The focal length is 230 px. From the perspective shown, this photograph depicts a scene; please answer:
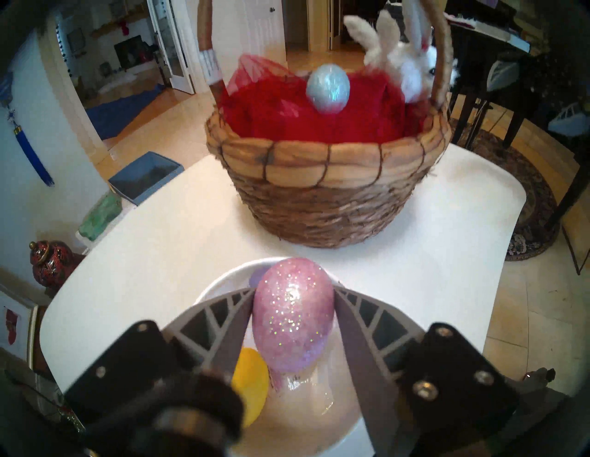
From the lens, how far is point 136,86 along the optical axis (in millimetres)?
3405

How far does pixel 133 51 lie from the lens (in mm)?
3282

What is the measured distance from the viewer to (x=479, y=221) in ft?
0.854

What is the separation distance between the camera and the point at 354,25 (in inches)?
8.41

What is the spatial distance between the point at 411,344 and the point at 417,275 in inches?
6.95

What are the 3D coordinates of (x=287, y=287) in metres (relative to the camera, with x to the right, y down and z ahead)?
(-0.003, 0.031, 0.113)

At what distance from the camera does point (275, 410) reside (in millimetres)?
149

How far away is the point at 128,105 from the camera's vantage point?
290.9 cm

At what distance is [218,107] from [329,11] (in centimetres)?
469.0

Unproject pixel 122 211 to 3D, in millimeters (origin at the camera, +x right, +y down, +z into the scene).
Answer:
(-844, -82, 1006)

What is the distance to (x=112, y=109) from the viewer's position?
294.9cm

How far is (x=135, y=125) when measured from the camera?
8.054 feet

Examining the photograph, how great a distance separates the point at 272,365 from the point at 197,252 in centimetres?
18.2

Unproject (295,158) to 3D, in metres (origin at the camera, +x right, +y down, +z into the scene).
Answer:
(0.001, -0.047, 0.149)

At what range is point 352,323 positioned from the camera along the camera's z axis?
0.093 m

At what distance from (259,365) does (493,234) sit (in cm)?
30.2

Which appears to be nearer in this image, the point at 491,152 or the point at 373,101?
the point at 373,101

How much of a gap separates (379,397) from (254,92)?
261 millimetres

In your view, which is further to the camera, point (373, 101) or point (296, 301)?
point (373, 101)

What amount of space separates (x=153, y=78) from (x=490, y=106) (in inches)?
187.36

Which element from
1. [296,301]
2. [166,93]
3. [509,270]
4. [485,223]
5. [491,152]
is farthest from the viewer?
[166,93]

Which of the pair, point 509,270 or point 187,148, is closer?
point 509,270

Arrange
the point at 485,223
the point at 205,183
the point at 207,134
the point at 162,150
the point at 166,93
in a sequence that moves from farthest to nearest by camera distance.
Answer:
the point at 166,93, the point at 162,150, the point at 205,183, the point at 485,223, the point at 207,134
